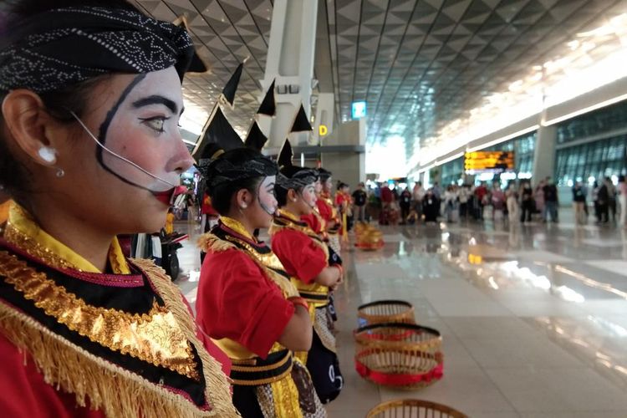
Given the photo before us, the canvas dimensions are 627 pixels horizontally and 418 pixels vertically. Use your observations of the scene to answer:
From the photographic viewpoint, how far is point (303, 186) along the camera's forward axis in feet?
11.9

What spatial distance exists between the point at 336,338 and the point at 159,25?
13.2 ft

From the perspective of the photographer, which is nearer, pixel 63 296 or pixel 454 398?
pixel 63 296

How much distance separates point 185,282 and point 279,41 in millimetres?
6290

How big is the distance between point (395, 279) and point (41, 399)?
6735 mm

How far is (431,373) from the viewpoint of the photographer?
332 centimetres

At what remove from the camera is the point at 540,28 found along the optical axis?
47.0 feet

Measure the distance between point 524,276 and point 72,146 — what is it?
7.52 metres

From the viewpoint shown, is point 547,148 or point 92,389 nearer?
point 92,389

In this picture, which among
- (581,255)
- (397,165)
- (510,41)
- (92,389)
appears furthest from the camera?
(397,165)

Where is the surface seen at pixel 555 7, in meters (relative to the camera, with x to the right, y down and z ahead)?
(7.31, -6.07, 12.70)

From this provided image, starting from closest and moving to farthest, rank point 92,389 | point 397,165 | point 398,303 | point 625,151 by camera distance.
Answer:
point 92,389 < point 398,303 < point 625,151 < point 397,165

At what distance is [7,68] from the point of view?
690mm

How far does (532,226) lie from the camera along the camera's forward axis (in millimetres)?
15352

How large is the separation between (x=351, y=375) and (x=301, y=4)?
9115 mm

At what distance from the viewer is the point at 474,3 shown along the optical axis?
40.8 feet

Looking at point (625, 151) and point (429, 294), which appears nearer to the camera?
point (429, 294)

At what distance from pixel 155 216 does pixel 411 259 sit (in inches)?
339

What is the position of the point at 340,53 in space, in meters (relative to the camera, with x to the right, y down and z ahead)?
(1.08, -6.15, 16.67)

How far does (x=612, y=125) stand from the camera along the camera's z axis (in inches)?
800

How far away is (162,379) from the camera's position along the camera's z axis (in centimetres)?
78

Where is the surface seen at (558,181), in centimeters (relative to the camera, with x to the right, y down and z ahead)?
(1472, -163, 2523)

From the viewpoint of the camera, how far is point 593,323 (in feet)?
15.0
